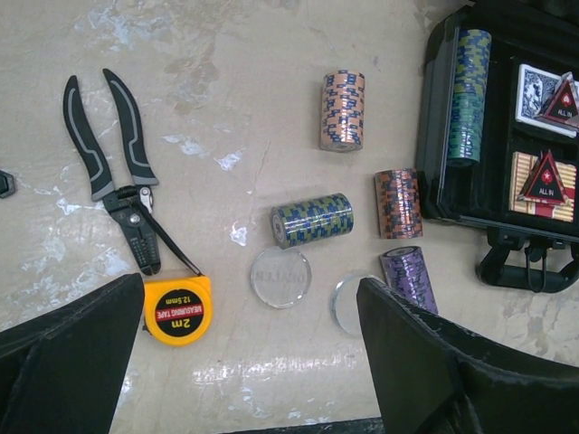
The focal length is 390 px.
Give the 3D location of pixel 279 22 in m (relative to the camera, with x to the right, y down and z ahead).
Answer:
(-0.011, -0.191, 0.383)

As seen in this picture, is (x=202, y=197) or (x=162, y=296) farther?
(x=202, y=197)

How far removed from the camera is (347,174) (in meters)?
0.40

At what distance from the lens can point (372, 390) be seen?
401mm

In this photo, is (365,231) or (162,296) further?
(365,231)

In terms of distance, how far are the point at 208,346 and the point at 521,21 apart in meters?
0.45

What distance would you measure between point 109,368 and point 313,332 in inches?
11.38

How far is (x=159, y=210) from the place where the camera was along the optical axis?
1.110 ft

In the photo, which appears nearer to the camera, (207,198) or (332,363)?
(207,198)

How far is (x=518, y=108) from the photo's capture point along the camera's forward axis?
445mm

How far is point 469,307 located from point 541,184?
15.5cm

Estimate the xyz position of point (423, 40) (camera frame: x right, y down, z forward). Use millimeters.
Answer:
(148, -195, 438)

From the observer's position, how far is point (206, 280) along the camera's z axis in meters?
0.33

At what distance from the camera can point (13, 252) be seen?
0.30m

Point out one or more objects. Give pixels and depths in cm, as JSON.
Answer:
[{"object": "orange tape measure", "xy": [179, 310], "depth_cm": 32.0}]

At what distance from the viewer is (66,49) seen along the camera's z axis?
31.8cm

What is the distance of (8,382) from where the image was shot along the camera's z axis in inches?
2.66

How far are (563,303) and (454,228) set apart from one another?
7.30 inches
